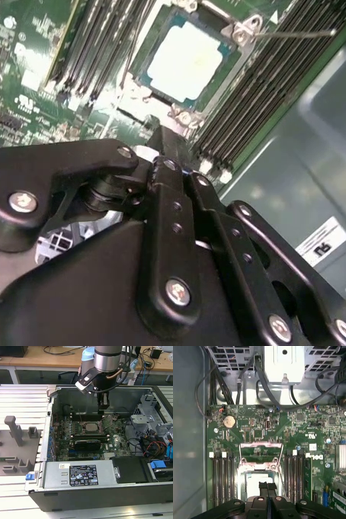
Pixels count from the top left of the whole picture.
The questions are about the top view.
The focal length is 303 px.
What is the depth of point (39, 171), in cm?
8.1
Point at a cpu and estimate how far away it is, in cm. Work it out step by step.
Pixel: (185, 60)
Edge pixels: (166, 93), (204, 32)
Apparent size = √((204 - 166)² + (93 - 32)²) = 72 px
Actual size ≈ 4.9 cm
Depth = focal length × actual size / apparent size = 303 × 4.9 / 72 = 20.6 cm
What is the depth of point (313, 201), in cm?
17.9
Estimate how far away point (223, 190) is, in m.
0.276
